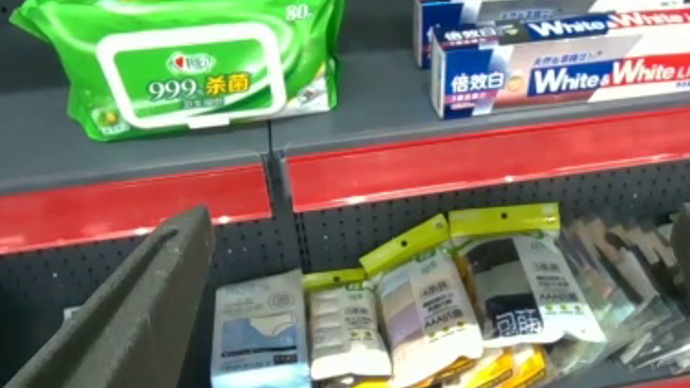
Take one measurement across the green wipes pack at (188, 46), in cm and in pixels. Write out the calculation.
Physical size ≈ 18.0 cm
Endpoints: (60, 61), (337, 30)
Size in pixels = √((337 − 60)² + (61 − 30)²) = 279 px
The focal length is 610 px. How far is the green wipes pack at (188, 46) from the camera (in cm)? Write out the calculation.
Distance = focal length × physical size / size in pixels = 610 × 18.0 / 279 = 39.4 cm
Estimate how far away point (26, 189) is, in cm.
40.4
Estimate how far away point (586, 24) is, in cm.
42.1
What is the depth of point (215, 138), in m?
0.438
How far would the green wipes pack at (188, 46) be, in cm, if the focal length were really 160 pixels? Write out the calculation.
Distance = focal length × physical size / size in pixels = 160 × 18.0 / 279 = 10.3 cm
